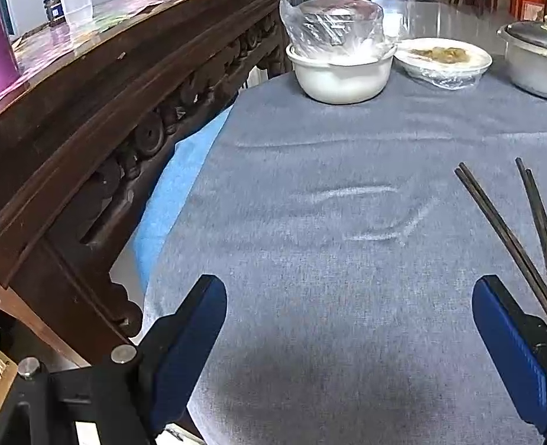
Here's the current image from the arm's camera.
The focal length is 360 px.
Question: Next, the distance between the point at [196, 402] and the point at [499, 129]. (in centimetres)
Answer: 49.7cm.

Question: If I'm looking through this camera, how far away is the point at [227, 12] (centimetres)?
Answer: 58.9cm.

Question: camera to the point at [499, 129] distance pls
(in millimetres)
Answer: 427mm.

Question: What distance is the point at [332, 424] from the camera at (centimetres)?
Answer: 22.5cm.

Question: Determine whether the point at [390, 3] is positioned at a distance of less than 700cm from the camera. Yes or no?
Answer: Yes.

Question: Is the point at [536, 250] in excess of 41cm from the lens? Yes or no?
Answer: No.

